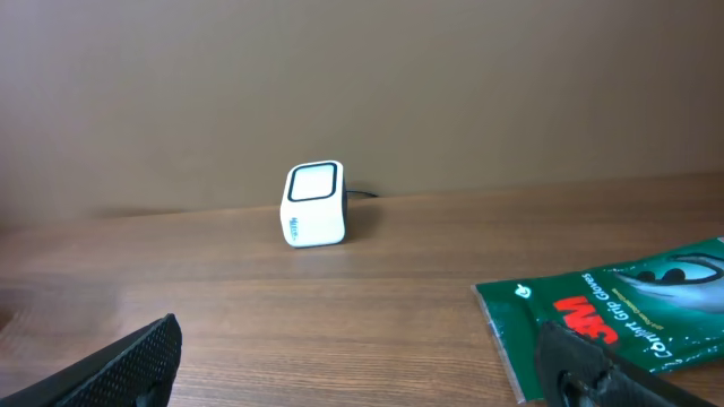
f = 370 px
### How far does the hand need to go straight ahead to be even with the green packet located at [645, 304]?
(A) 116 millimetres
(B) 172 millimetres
B

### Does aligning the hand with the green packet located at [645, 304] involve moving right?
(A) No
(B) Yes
B

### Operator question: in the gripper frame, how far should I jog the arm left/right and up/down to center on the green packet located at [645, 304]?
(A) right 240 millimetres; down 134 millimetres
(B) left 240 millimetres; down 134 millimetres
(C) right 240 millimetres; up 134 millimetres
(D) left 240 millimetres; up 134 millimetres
A

